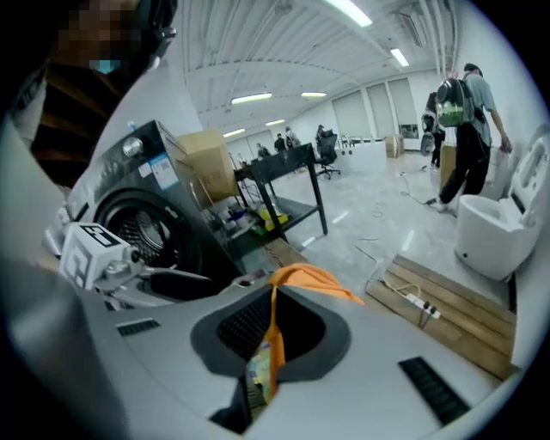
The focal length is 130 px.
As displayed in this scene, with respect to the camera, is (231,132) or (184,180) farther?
(231,132)

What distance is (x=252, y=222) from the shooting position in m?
1.29

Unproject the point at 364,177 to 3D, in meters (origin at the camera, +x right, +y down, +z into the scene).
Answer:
(1.727, -0.869, 2.193)

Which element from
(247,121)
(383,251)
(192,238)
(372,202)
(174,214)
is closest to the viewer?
(174,214)

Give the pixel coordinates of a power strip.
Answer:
(415, 301)

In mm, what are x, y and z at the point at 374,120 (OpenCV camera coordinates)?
(3213, -3340, 3020)

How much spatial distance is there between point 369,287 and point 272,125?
19.449 feet

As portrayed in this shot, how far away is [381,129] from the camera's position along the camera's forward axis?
299.0 centimetres

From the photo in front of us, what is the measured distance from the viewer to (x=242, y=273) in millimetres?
598

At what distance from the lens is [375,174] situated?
211.8cm

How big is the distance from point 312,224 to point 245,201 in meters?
0.92

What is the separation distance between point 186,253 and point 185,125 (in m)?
2.08

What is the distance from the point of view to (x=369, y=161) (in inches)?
88.48

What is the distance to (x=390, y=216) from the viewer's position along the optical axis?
1.13 m

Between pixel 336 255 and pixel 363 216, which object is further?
pixel 363 216

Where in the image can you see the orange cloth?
(273, 331)

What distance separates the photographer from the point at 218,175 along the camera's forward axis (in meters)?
0.97

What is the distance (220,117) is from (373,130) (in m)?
5.04

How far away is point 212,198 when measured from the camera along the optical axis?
3.421 ft
